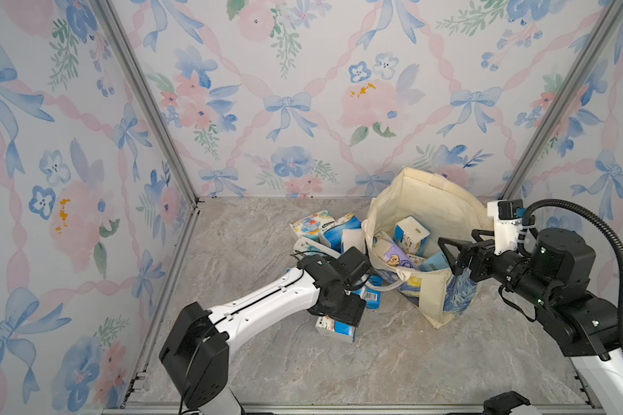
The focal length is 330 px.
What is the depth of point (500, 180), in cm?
121.4
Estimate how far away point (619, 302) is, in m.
0.403
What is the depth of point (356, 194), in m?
1.239
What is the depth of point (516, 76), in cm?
92.0
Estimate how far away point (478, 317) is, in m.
0.941
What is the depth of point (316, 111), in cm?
100.5
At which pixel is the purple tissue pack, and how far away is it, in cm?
(397, 257), 82.2 cm
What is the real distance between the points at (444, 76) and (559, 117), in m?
0.376
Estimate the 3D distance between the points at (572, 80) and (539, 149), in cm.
22.1
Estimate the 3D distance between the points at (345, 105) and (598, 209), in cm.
73.6
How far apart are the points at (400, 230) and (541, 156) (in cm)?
54.2
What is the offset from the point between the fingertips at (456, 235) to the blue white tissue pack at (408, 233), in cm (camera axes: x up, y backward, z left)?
0.5, -32.4, 2.0
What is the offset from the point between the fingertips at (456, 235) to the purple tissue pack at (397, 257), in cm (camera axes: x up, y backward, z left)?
-5.5, -16.8, 8.3
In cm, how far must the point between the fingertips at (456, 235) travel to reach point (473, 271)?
10.5
